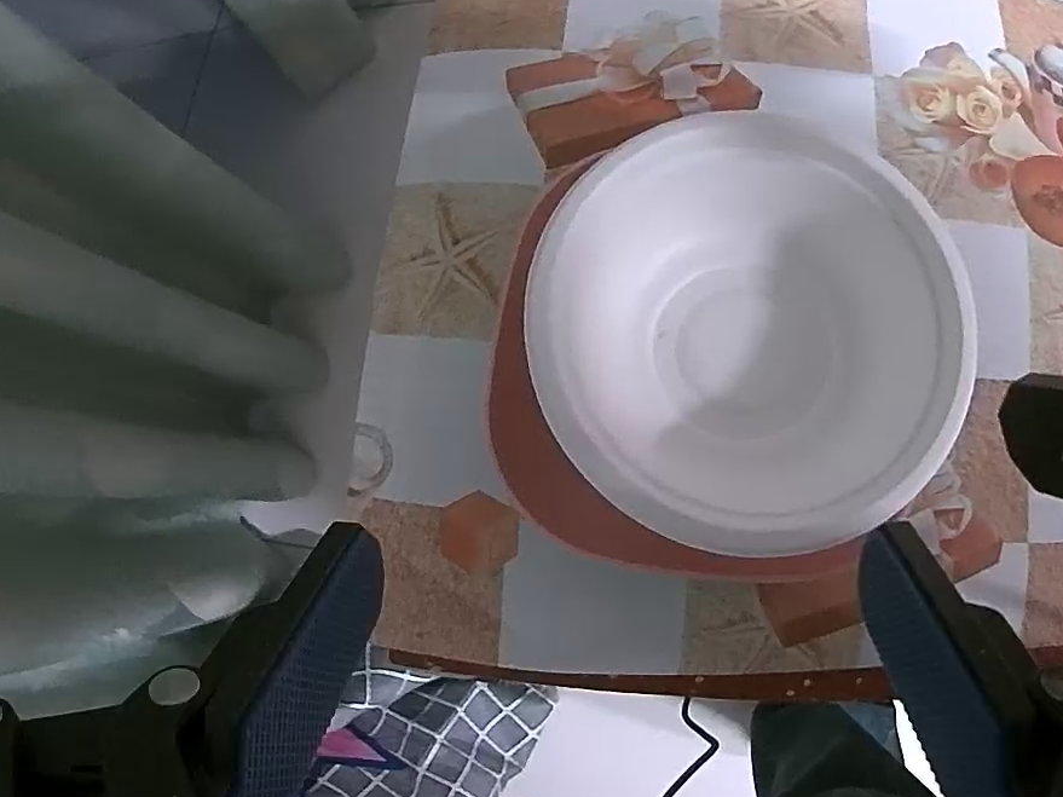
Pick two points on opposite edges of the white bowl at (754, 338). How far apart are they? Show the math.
True size: about 14.6 cm
Edge pixels: (503, 299), (971, 393)
Size in the image = sqrt((971 - 503)^2 + (393 - 299)^2) = 477 px
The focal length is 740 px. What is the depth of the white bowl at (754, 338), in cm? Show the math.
Depth = focal length * true size / size in the image = 740 * 14.6 / 477 = 22.6 cm
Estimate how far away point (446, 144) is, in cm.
27.6
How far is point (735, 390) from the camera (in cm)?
23.7
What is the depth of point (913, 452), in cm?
20.7
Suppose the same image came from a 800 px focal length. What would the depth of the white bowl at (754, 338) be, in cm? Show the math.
Depth = focal length * true size / size in the image = 800 * 14.6 / 477 = 24.5 cm
